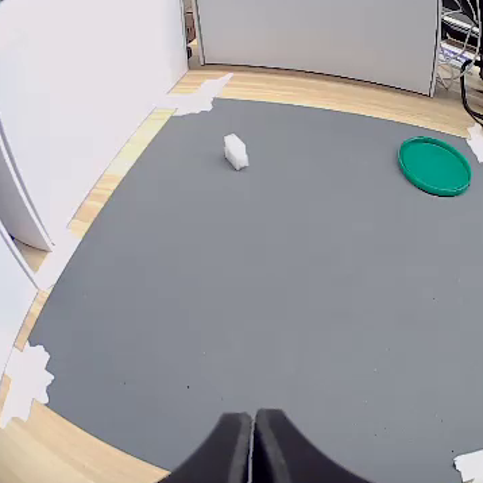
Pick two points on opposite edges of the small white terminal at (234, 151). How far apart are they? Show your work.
True size ≈ 3.5 cm
Endpoints: (231, 133), (238, 170)
Size in the image = √((238 − 231)² + (170 − 133)²) = 38 px
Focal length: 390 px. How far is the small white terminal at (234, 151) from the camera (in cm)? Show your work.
Depth = focal length × true size ÷ size in the image = 390 × 3.5 ÷ 38 = 35.9 cm
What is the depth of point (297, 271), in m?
0.271
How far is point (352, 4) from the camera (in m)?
0.390
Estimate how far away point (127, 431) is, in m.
0.188
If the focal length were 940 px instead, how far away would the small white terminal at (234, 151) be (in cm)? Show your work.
Depth = focal length × true size ÷ size in the image = 940 × 3.5 ÷ 38 = 86.6 cm
